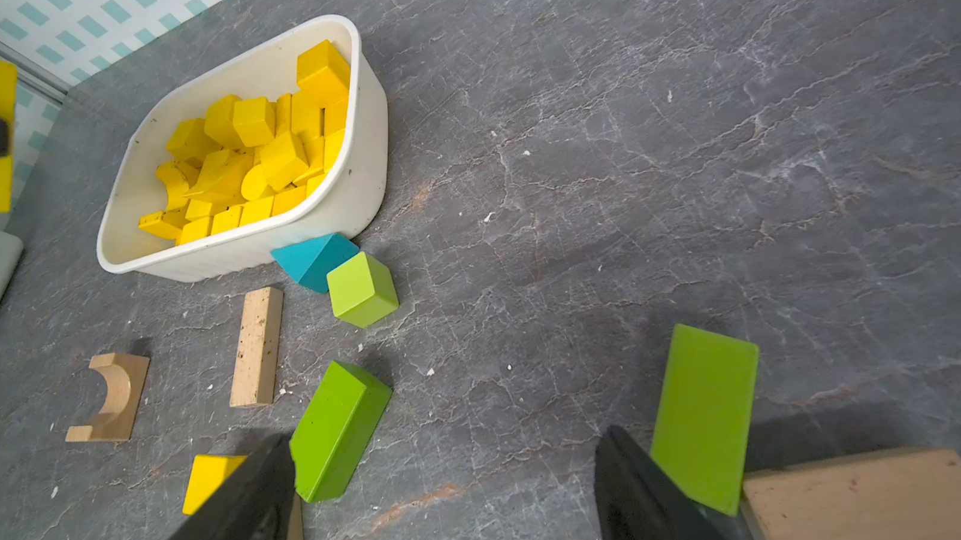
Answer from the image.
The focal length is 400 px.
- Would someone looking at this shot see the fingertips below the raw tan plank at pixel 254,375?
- Yes.
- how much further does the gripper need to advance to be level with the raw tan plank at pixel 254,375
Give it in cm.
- 13.9cm.
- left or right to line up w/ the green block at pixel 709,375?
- Right.
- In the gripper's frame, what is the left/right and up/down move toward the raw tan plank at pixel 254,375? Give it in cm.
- 12.5cm left, 11.1cm down.
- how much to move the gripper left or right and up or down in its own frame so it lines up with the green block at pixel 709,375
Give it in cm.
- 10.6cm right, 2.9cm down.
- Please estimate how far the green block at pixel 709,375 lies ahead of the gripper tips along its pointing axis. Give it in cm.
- 5.7cm.
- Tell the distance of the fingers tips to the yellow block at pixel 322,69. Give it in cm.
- 27.4cm.
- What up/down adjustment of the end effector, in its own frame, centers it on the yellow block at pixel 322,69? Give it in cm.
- 5.7cm up.
